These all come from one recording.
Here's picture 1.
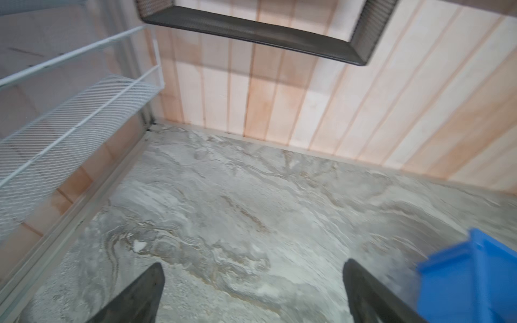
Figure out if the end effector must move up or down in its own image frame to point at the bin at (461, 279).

Should be down.

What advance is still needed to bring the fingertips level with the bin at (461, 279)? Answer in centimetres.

9.7 cm forward.

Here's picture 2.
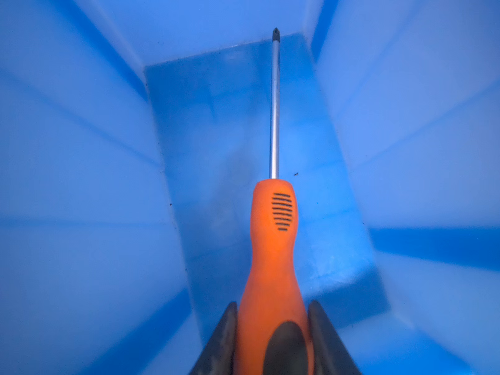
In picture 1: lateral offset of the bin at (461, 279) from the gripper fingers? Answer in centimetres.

Should be 30.0 cm right.

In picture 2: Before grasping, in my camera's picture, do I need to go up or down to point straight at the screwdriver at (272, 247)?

Direction: up.

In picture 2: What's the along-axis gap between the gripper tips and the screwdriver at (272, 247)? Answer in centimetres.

That'd be 0.6 cm.

